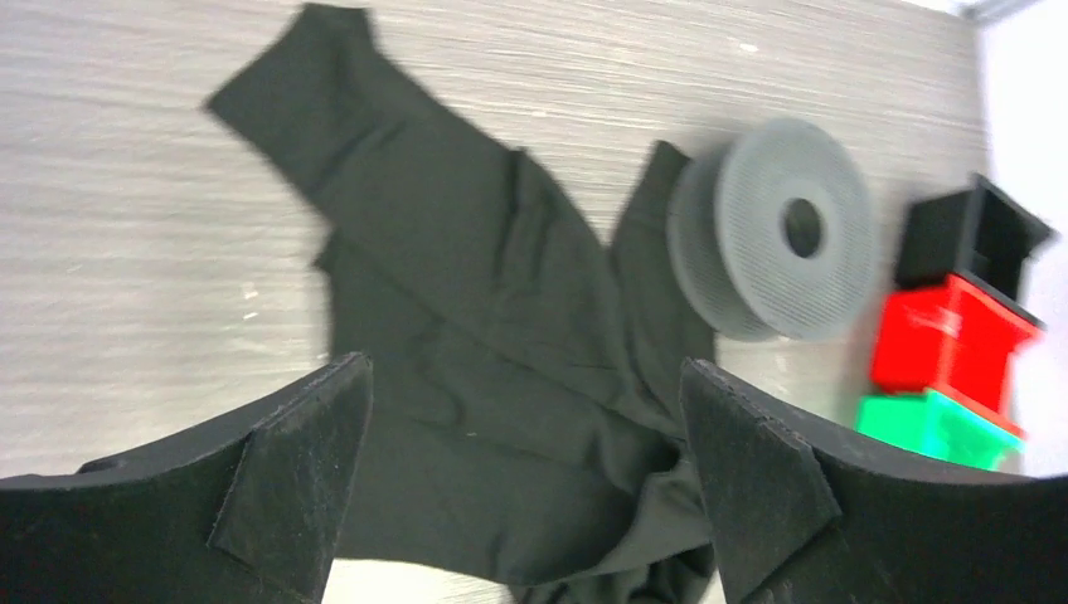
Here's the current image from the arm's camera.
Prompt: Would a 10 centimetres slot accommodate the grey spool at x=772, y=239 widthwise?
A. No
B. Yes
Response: A

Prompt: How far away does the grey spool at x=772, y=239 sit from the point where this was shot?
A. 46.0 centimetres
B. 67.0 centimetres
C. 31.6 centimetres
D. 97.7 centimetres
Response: A

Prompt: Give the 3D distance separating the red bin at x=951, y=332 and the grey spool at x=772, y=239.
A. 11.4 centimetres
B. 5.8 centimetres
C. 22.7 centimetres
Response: C

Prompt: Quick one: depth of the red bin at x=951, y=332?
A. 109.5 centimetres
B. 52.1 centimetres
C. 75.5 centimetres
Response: B

